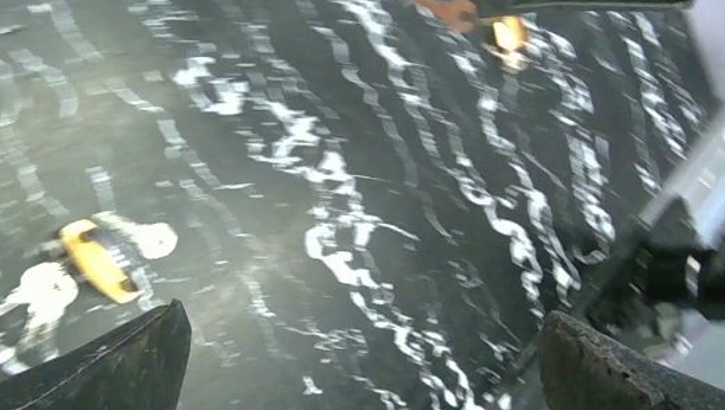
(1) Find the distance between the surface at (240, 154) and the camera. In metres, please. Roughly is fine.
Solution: 0.39
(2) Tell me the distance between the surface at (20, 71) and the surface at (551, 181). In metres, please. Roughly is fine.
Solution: 0.42
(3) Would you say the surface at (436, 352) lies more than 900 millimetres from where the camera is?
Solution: No.
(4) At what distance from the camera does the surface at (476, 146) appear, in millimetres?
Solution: 498
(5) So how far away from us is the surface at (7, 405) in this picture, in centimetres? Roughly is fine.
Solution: 8
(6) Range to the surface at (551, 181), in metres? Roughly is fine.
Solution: 0.55
